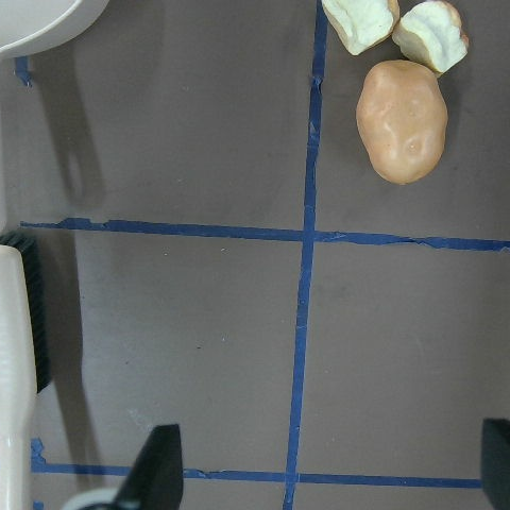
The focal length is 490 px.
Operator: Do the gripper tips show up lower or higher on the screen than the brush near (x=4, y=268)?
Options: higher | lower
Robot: lower
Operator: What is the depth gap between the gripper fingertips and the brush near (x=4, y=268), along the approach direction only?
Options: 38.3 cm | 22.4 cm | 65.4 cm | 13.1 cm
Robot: 22.4 cm
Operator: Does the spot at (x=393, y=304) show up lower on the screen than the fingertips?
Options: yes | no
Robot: no
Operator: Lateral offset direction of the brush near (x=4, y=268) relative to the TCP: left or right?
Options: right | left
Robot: left
